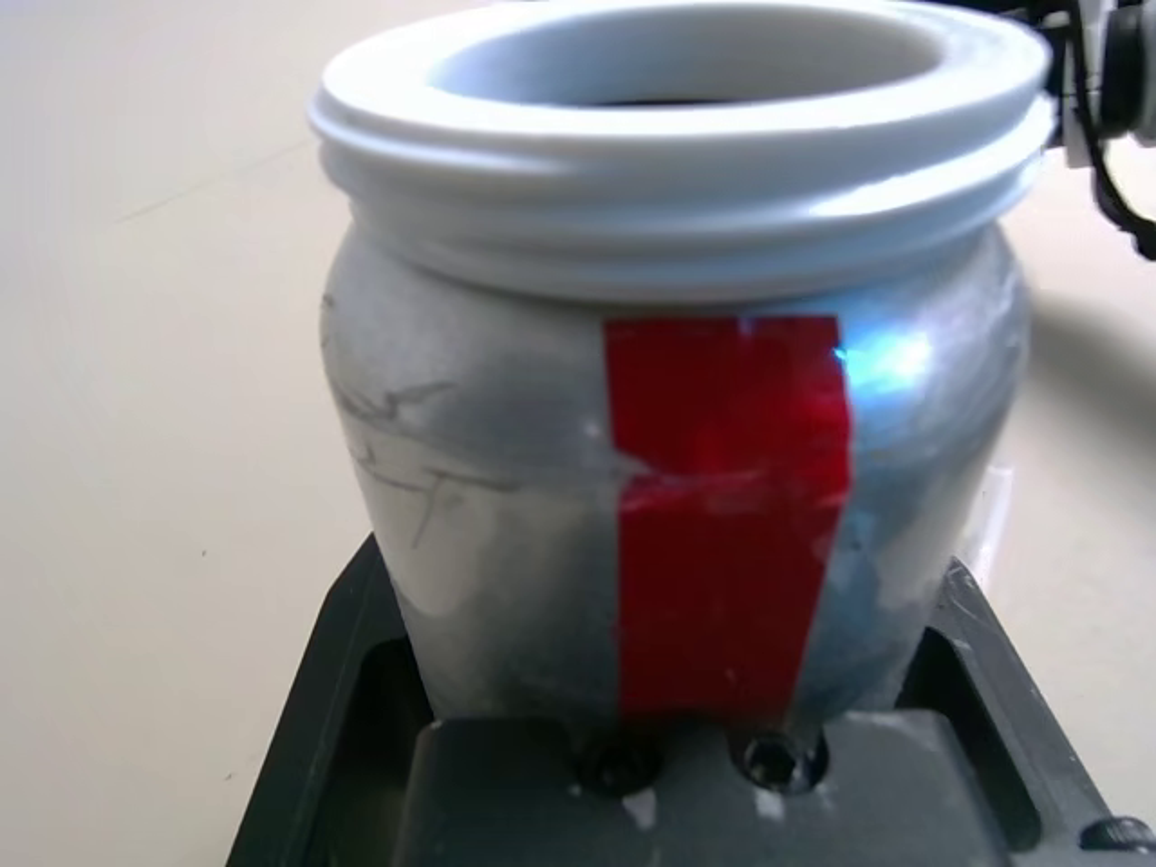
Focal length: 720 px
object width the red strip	1.8 cm
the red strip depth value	5.4 cm
